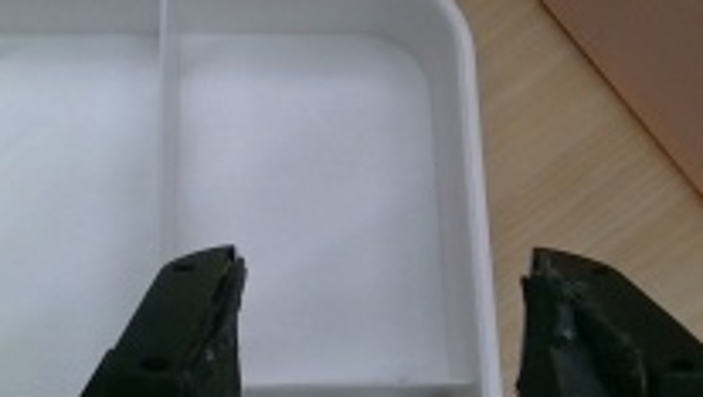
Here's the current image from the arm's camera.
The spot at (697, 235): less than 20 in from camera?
Yep

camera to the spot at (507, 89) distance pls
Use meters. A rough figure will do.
~0.22 m

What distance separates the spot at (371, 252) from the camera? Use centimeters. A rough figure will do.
~21 cm

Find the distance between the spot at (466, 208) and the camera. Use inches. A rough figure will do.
~7 in

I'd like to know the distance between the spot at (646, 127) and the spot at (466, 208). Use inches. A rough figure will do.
~3 in

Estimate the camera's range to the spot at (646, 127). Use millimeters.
~220 mm

